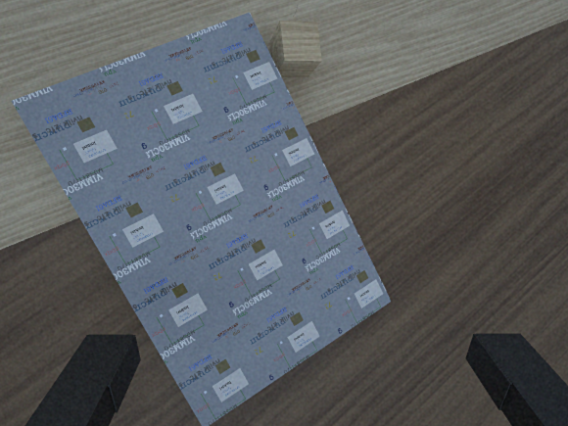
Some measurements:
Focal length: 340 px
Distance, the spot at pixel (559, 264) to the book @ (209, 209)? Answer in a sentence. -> That's roughly 302 mm.
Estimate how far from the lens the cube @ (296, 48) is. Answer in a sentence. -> It's about 211 mm away.
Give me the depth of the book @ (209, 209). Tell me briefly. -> 202 mm, roughly.
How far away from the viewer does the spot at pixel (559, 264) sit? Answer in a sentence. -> I'd say 300 mm.
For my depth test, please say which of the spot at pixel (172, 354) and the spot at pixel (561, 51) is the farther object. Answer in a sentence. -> The farther one is the spot at pixel (561, 51).
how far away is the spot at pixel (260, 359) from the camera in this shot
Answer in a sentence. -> It's about 207 mm away.
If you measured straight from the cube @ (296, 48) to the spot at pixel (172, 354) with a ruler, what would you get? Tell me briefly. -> Straight line: 195 mm.
